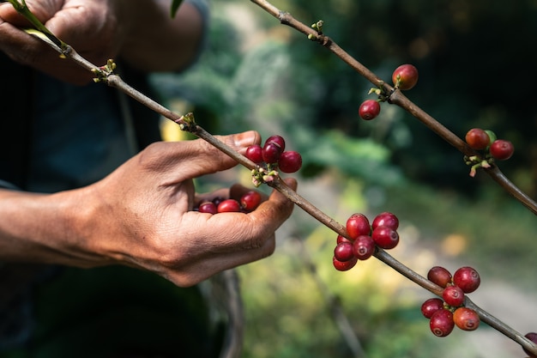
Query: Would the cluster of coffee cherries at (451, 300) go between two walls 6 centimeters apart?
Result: Yes
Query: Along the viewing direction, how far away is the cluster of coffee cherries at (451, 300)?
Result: Approximately 19.6 inches
